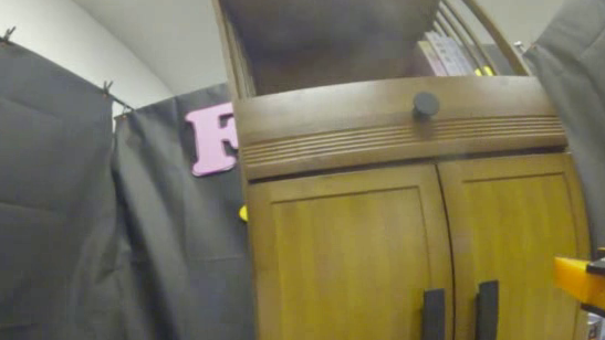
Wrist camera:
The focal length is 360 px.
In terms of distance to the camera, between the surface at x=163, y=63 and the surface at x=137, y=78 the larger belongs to the surface at x=163, y=63.
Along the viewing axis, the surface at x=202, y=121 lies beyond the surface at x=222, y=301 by 35 centimeters.
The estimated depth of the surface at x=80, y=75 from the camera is 157 centimeters.
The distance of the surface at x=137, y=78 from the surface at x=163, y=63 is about 46 centimeters.
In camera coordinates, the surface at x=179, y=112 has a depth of 169 centimeters.
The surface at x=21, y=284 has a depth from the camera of 80 centimeters.
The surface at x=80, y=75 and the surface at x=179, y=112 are 61 centimeters apart.
